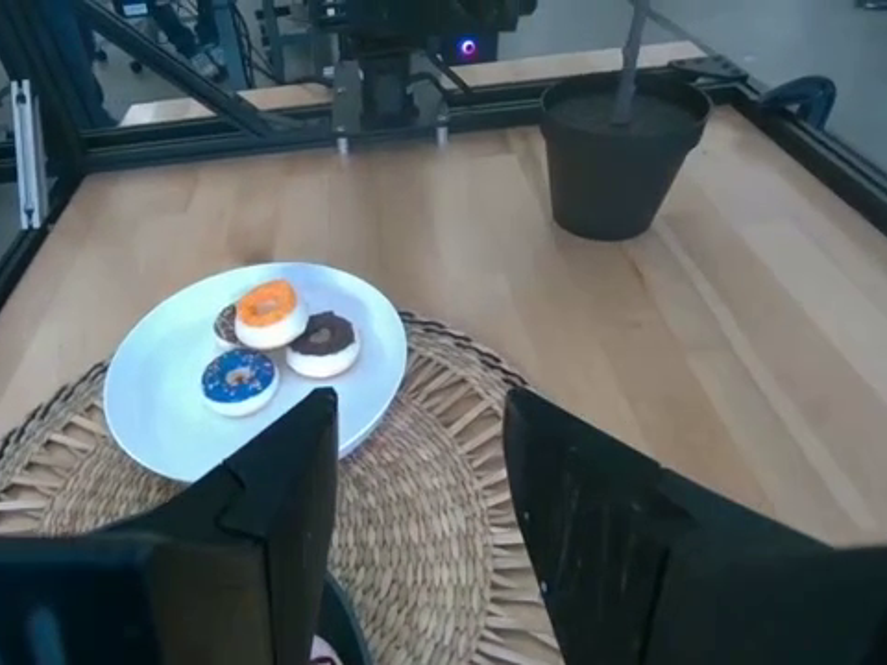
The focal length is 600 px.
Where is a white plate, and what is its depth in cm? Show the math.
Position in the image: (169, 433)
Edges: (104, 392), (405, 344)
Span in pixels = √((405 − 104)² + (392 − 344)²) = 305 px
True span ≈ 19.5 cm
Depth = focal length × true span ÷ span in pixels = 600 × 19.5 ÷ 305 = 38.4 cm
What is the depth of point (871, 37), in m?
2.92
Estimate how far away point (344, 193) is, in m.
0.59
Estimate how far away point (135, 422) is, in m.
0.37
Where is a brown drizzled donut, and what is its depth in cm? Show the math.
Position in the image: (329, 335)
Edges: (292, 342), (352, 327)
Span in pixels = √((352 − 292)² + (342 − 327)²) = 62 px
True span ≈ 4.0 cm
Depth = focal length × true span ÷ span in pixels = 600 × 4.0 ÷ 62 = 38.7 cm
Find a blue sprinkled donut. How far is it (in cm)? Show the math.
Position in the image: (239, 377)
Edges: (202, 376), (276, 376)
Span in pixels = 276 − 202 = 74 px
True span ≈ 4.8 cm
Depth = focal length × true span ÷ span in pixels = 600 × 4.8 ÷ 74 = 38.9 cm
